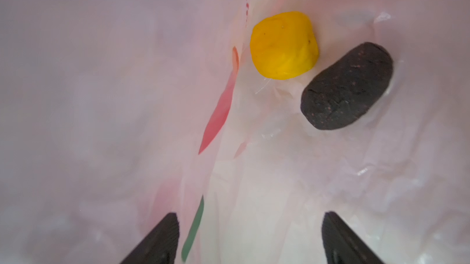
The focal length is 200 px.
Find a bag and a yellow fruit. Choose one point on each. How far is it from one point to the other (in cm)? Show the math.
Bag: at (385, 199), depth ≈ 18.4 cm
Yellow fruit: at (284, 44), depth ≈ 20.1 cm
Gap across the image ≈ 16.8 cm
Depth gap = 20.1 - 18.4 = 1.7 cm
Straight-line distance = √(gap across the image² + depth gap²) = √(16.8² + 1.7²) = 16.9 cm
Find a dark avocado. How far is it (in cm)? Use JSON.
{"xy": [347, 85], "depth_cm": 16.4}
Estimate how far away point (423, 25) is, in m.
0.160
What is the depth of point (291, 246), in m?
0.273
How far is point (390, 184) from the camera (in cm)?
18.0
